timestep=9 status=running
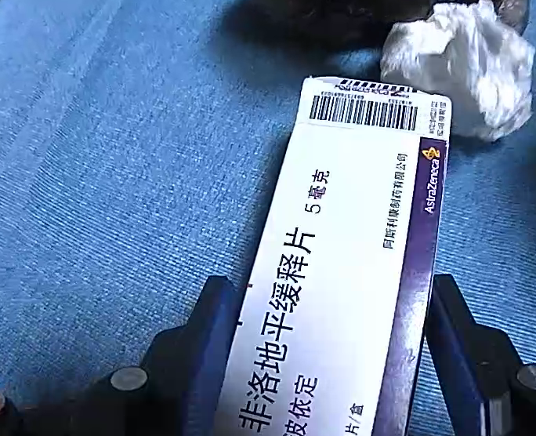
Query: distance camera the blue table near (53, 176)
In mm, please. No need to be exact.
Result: 180mm
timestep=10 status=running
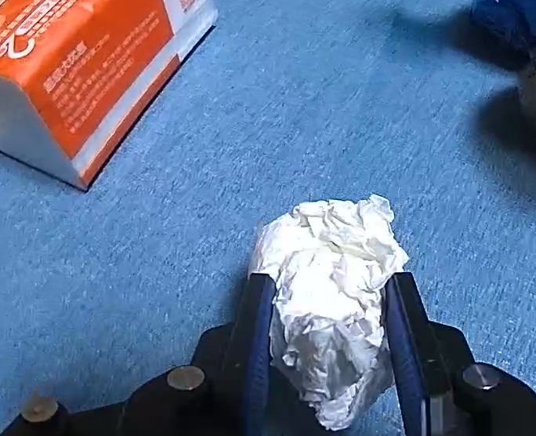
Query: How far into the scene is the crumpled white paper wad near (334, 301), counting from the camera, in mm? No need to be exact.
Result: 113mm
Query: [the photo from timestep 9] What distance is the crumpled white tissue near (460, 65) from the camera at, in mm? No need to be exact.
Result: 133mm
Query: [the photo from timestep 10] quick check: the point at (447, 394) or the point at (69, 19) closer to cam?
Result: the point at (447, 394)
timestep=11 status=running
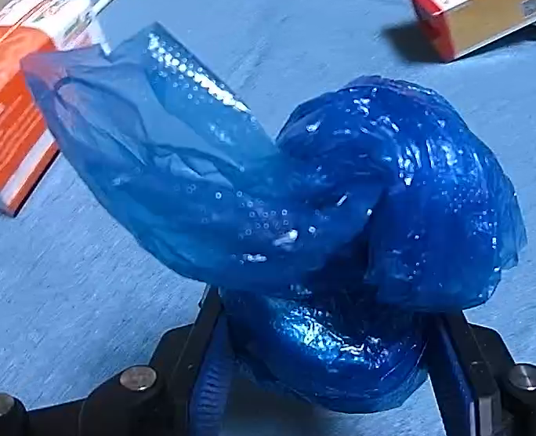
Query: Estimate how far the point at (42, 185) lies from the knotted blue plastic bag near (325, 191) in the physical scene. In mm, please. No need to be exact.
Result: 252mm
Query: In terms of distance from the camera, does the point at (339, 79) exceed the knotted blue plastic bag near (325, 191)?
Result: yes
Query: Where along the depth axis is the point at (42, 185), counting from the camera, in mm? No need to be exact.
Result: 278mm
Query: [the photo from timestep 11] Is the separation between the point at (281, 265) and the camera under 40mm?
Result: no
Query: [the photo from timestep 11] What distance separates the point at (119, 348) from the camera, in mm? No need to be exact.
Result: 210mm
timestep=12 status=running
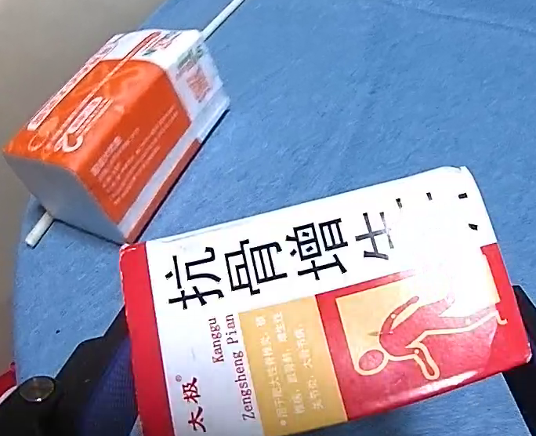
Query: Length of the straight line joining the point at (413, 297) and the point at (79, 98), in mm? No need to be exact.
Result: 248mm
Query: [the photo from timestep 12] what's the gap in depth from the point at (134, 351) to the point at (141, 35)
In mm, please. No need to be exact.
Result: 214mm
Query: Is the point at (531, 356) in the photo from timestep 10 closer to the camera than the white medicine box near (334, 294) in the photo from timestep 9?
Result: no
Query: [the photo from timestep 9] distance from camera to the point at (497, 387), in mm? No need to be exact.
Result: 76mm
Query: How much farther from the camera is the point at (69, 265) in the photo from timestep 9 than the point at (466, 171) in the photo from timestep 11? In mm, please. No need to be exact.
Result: 88mm
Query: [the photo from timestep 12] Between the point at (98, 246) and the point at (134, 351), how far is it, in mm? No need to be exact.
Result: 217mm
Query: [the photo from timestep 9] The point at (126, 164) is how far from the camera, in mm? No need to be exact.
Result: 178mm
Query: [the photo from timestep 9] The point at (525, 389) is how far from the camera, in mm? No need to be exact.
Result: 73mm
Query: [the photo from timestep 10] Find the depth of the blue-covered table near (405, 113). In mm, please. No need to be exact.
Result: 213mm
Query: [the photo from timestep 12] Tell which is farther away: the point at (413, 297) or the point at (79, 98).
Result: the point at (79, 98)
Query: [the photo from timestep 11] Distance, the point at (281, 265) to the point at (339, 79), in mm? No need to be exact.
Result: 240mm
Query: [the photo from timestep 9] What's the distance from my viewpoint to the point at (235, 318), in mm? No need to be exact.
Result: 119mm
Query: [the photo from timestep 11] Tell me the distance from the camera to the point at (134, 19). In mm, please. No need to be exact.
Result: 378mm
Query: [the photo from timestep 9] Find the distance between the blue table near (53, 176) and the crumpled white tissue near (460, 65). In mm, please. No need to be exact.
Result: 156mm
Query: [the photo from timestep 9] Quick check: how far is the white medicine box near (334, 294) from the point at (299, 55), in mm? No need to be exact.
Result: 116mm
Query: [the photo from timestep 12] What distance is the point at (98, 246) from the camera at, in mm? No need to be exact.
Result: 296mm
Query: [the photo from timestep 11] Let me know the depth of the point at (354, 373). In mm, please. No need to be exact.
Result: 94mm
